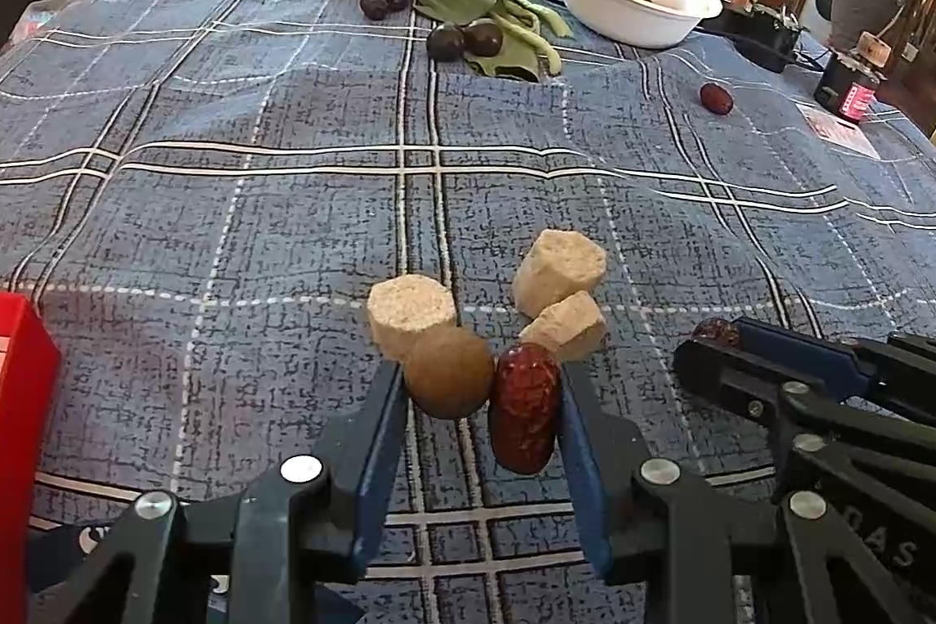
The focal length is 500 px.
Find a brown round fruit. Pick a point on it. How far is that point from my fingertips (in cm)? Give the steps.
Where the fingertips would meet: pixel (475, 382), depth ≈ 13.1 cm
Brown round fruit: pixel (448, 366), depth ≈ 10.9 cm
Forward = object depth - fingertip depth = 10.9 - 13.1 = -2.2 cm
Right of the fingertips ≈ -0.6 cm
Down from the fingertips ≈ -0.9 cm
Straight-line distance = sqrt(forward^2 + right^2 + down^2) = sqrt((-2.2)^2 + (-0.6)^2 + (-0.9)^2) = 2.5 cm
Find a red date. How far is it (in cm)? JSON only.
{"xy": [525, 384], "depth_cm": 10.7}
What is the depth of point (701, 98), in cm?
31.6
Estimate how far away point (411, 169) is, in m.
0.213
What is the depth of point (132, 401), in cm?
12.0
